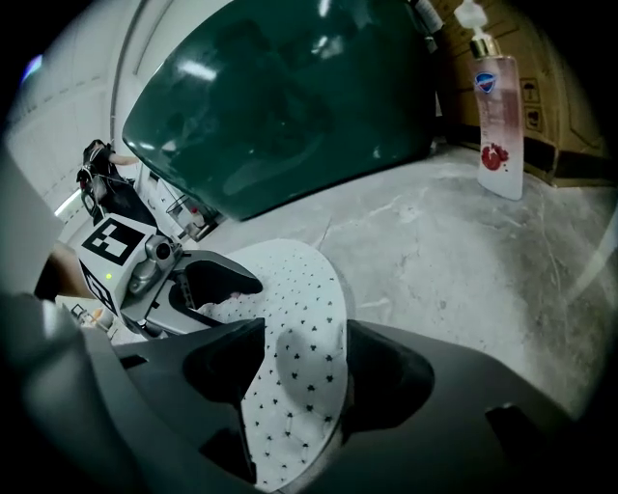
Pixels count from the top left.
[request] Which of the two, point (404, 132) or point (423, 288), is further from the camera? Tell me briefly.
[reply] Out of point (404, 132) and point (423, 288), the one further from the camera is point (404, 132).
[request] Could you tell me how far apart point (300, 329) and point (195, 134) really are in mm? Roughly is fine. Tell me briefly.
[reply] Measured in 3D, the distance from point (300, 329) to point (195, 134) is 468 mm.
[request] Give the depth of point (300, 329) relative to the camera. Answer in mm. Roughly is fine. Tell me briefly.
[reply] The depth of point (300, 329) is 104 mm.
[request] Tell me how far it is between point (407, 243) and point (404, 132). Answer in mm. Roughly is fine. Tell me briefly.
[reply] The Euclidean distance from point (407, 243) to point (404, 132) measures 285 mm.
[request] Distance to point (195, 164) exceeds distance to point (407, 243) by how much in mm? Roughly is fine. Tell me briefly.
[reply] How much farther point (195, 164) is than point (407, 243) from the camera: 186 mm.
[request] By how much does the camera's distance to point (229, 214) exceed its distance to point (195, 134) in mm? Roughly is fine. Tell me briefly.
[reply] From the viewpoint, point (229, 214) is farther than point (195, 134) by approximately 227 mm.
[request] what is distance between point (423, 288) and point (229, 214)
Answer in mm. Roughly is fine. Tell me briefly.
[reply] The straight-line distance between point (423, 288) and point (229, 214) is 557 mm.
